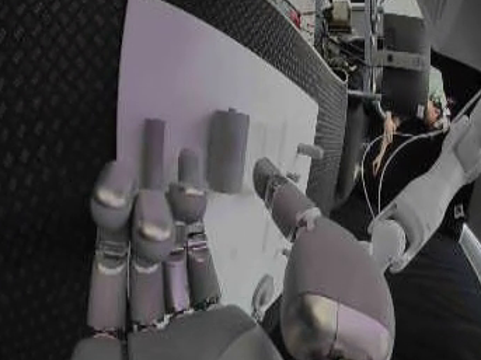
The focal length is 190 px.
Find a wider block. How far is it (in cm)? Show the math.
Pixel: (227, 150)
Opposite edges: (207, 149), (245, 152)
Span in pixels = √((245 − 207)² + (152 − 149)²) = 38 px
True span ≈ 3.6 cm
Depth = focal length × true span / span in pixels = 190 × 3.6 / 38 = 18.0 cm
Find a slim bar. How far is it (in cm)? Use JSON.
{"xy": [153, 156], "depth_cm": 12.7}
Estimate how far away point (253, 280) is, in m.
0.310
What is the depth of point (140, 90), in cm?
12.0
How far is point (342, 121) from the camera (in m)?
0.562
